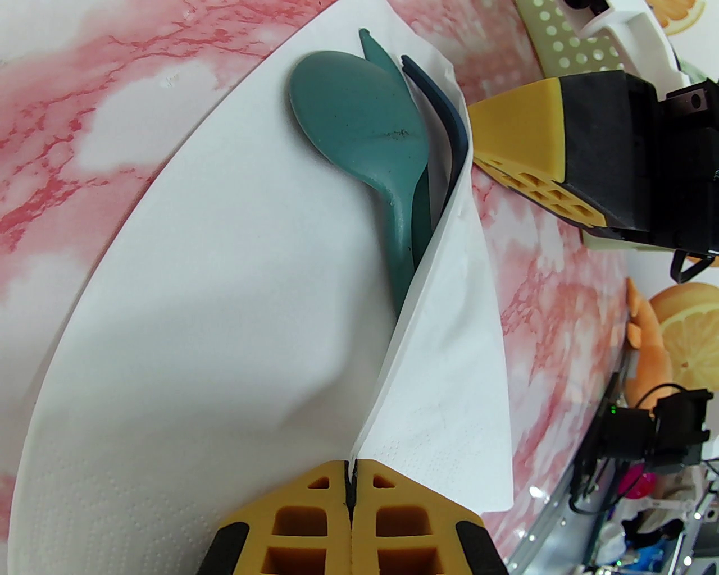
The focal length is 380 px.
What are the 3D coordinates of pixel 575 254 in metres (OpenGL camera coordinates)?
(0.166, 0.026, -0.242)

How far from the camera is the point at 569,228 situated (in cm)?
23.2

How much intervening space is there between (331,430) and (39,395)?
70 mm

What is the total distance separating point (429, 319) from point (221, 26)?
4.05 inches

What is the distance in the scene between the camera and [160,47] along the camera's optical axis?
0.205 ft

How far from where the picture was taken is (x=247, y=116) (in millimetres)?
78

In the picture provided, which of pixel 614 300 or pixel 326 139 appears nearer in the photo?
pixel 326 139

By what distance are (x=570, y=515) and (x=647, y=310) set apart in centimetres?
36.0

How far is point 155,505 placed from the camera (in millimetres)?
61

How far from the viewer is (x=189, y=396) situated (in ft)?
0.227

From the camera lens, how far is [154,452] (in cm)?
6.3

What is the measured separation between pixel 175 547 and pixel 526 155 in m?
0.144

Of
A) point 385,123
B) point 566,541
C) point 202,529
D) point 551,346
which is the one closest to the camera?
point 202,529

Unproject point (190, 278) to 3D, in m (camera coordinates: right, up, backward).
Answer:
(-0.031, 0.002, -0.070)

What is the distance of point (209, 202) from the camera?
7.3 centimetres

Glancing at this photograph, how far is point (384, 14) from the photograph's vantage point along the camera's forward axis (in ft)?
0.357

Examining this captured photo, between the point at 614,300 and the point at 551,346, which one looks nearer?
the point at 551,346

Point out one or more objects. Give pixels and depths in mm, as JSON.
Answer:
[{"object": "napkin", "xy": [213, 315], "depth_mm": 73}, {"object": "teal spoon", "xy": [359, 124], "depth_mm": 85}]
